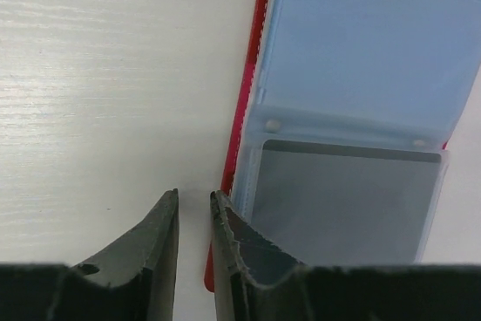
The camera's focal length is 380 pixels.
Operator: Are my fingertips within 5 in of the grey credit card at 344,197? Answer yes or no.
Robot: Yes.
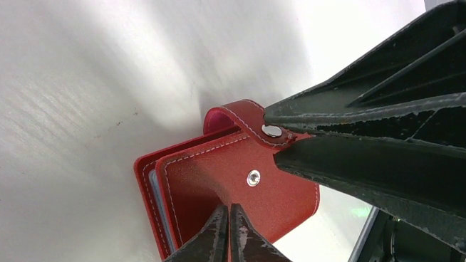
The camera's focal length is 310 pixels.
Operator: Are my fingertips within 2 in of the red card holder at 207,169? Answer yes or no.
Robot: Yes.
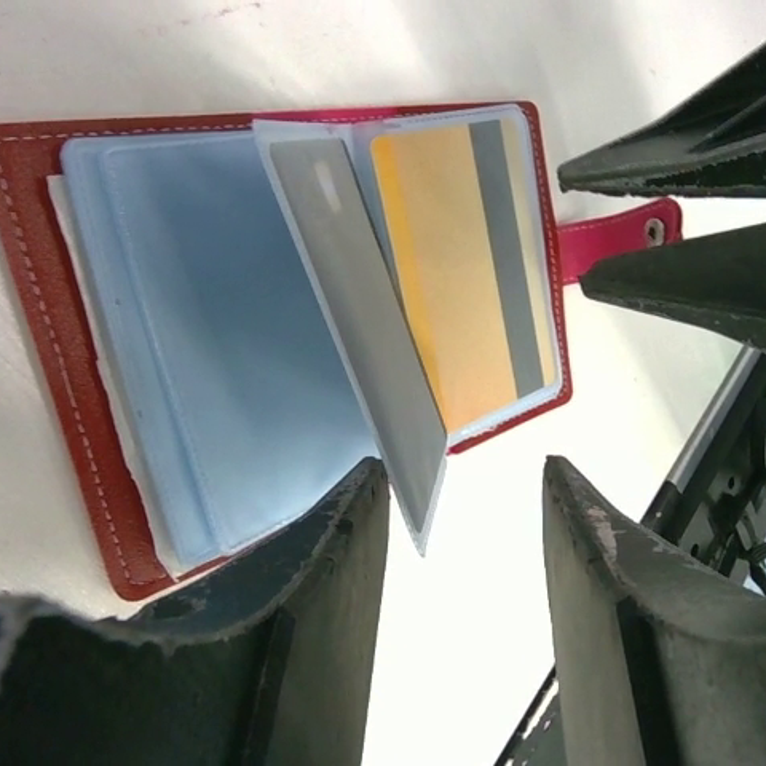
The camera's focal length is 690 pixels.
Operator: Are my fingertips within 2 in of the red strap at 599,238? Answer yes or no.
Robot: No.
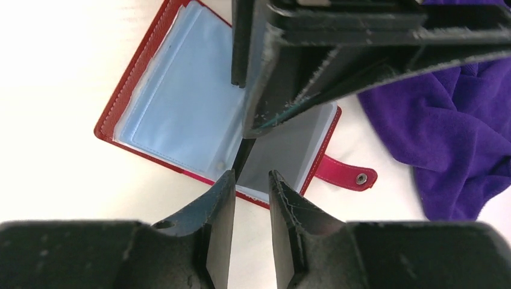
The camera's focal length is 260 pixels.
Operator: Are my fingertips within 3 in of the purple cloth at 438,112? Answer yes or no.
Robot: No.
